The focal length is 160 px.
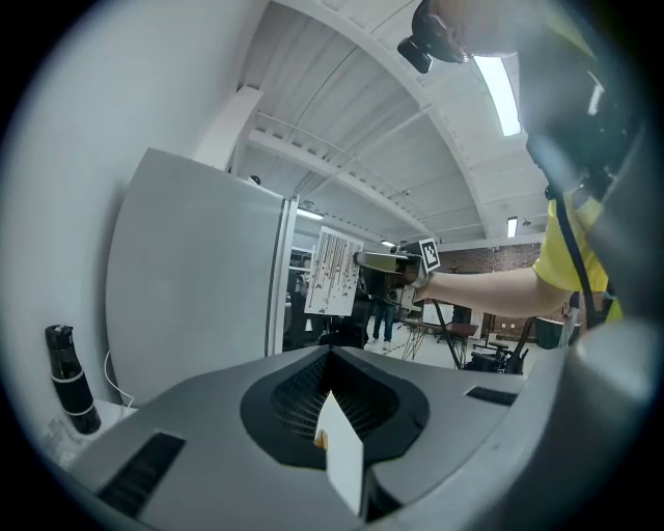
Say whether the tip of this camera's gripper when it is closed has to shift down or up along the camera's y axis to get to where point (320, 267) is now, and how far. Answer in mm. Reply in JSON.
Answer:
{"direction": "up", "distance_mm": 50}

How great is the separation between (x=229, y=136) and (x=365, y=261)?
4.746 feet

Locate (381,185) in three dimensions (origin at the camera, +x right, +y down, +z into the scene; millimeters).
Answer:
(881, -1442, 2584)

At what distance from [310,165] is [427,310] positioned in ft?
8.73

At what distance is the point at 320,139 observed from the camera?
1.69 m

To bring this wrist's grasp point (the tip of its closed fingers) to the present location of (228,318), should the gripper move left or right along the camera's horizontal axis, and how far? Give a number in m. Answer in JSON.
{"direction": "left", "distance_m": 0.320}

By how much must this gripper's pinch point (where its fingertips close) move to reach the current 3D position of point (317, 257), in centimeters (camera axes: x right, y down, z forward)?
(-3.0, -6.4, 13.2)

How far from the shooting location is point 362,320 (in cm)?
217.2

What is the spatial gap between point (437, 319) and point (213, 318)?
7.811 ft

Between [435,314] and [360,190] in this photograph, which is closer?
[435,314]

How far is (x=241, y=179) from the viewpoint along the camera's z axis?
437 mm

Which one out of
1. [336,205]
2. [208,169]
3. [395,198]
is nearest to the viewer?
[208,169]

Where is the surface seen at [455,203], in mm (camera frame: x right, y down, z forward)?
(2564, -1271, 2641)

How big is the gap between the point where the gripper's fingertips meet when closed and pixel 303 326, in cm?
210.5

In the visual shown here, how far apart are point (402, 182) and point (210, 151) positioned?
8.870ft

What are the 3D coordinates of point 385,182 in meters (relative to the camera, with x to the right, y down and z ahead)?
(0.928, -1.455, 2.485)

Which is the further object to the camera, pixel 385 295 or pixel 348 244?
pixel 385 295

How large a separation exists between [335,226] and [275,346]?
4063 millimetres

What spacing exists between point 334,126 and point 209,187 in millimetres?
1864

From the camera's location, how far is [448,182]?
2.11 m

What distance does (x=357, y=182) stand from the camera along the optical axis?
2.49 meters

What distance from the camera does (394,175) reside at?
2285 mm

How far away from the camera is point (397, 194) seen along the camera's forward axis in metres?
2.79

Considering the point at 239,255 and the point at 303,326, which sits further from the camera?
the point at 303,326

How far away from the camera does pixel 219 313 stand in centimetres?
39.1

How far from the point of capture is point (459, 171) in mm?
1823

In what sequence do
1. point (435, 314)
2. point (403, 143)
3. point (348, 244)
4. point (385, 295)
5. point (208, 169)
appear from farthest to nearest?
point (435, 314)
point (403, 143)
point (208, 169)
point (385, 295)
point (348, 244)
